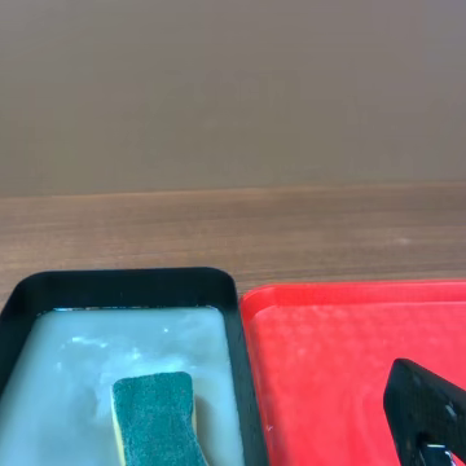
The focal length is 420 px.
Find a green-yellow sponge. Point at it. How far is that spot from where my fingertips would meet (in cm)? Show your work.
Where the fingertips would meet: pixel (172, 382), depth ≈ 9.5 cm
Green-yellow sponge: pixel (154, 418), depth ≈ 25.3 cm
Forward = object depth - fingertip depth = 25.3 - 9.5 = 15.8 cm
Right of the fingertips ≈ -1.2 cm
Down from the fingertips ≈ 7.8 cm
Straight-line distance = √(forward² + right² + down²) = √(15.8² + (-1.2)² + 7.8²) = 17.7 cm
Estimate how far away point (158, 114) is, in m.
0.574
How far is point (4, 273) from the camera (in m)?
0.453
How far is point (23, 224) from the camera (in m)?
0.553
